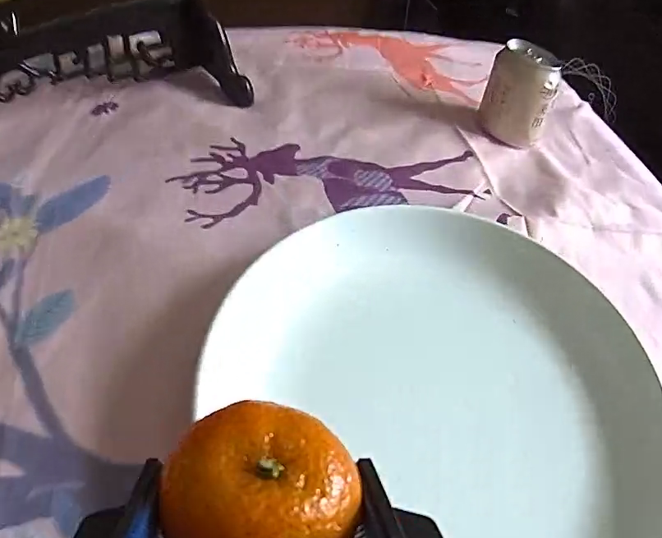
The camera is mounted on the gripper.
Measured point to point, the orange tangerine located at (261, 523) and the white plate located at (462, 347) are 0.207 m apart.
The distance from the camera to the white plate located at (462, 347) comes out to 0.274 m.
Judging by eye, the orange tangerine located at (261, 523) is 0.086 m from the camera.
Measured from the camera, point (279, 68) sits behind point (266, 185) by 0.142 m.
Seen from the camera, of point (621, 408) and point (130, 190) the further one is point (130, 190).
